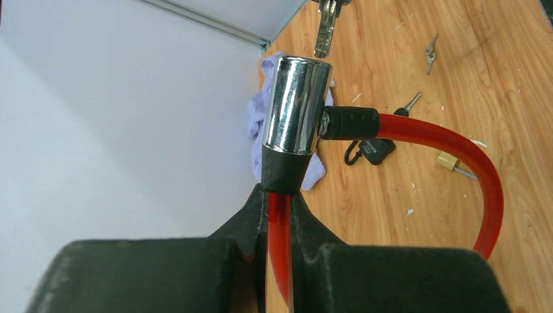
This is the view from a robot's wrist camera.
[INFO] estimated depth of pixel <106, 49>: 29.2 inches
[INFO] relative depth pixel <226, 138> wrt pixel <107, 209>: 8.8 inches
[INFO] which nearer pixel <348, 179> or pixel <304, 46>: pixel <348, 179>
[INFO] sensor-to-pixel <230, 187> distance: 32.3 inches
